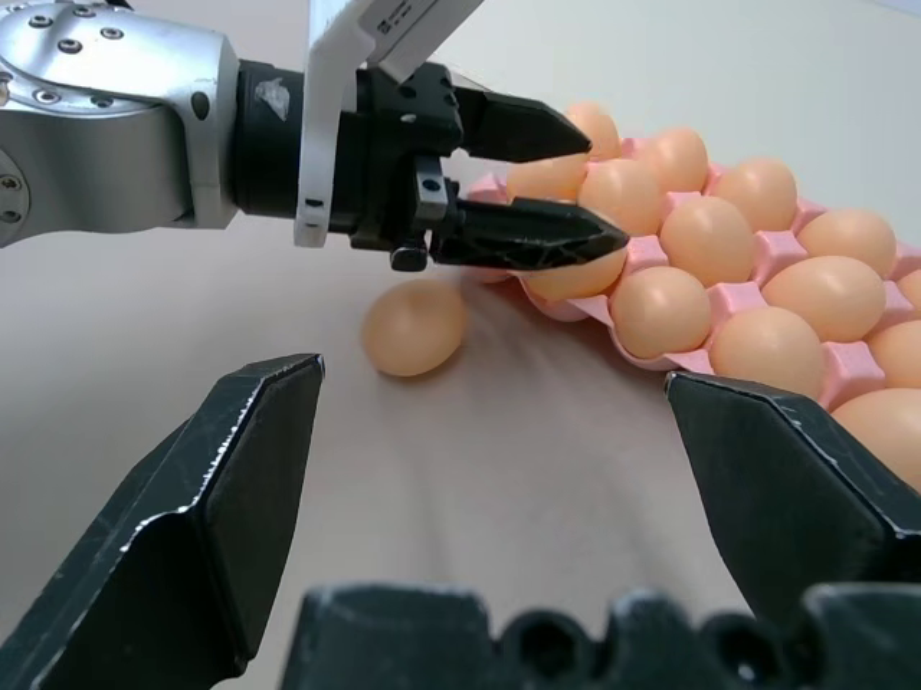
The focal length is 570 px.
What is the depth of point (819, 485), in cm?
6.6
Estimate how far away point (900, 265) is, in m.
0.261
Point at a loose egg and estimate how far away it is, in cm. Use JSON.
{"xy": [415, 327], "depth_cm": 24.2}
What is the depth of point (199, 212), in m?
0.192
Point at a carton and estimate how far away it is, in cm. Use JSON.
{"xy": [832, 360], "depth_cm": 22.9}
